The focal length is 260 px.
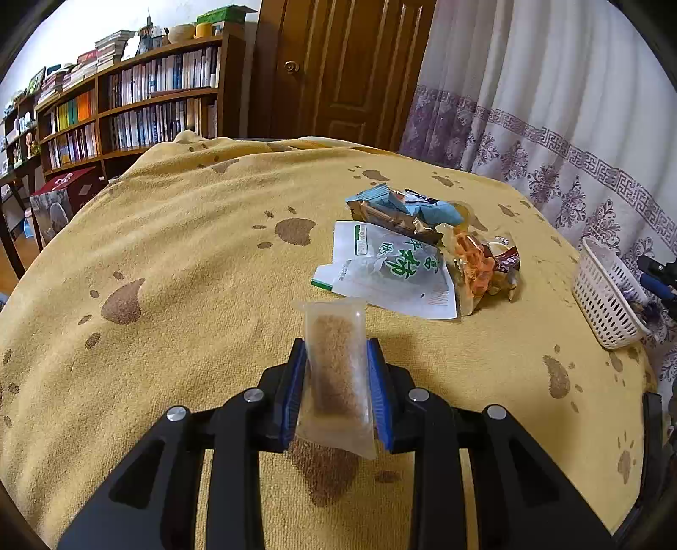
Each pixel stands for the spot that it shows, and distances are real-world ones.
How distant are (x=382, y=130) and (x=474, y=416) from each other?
1.407 metres

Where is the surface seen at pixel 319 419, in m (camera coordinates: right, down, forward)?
(-0.008, 0.067, 0.112)

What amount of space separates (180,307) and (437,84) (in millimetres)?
1118

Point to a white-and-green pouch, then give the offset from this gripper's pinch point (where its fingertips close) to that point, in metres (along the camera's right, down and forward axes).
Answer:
(389, 271), offset (0.039, -0.041, 0.057)

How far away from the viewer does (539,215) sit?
439 mm

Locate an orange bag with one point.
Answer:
(473, 262)

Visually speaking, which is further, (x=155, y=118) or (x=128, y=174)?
(x=155, y=118)

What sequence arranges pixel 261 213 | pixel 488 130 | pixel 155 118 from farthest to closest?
pixel 155 118, pixel 488 130, pixel 261 213

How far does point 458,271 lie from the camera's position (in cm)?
20.3

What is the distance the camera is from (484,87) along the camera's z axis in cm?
63.8

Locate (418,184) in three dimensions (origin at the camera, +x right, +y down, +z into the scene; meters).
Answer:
(0.133, -0.154, 0.388)

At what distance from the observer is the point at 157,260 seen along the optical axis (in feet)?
0.570

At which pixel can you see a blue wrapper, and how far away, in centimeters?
(423, 202), 23.2 centimeters

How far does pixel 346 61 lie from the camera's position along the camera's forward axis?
0.938 m

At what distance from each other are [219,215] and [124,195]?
141 millimetres

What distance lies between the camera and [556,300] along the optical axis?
0.236 m

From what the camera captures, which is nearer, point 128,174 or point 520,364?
point 520,364

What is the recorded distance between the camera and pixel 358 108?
1110 mm

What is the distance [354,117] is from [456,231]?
4.015 feet

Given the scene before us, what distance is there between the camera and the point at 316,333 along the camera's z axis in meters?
0.128
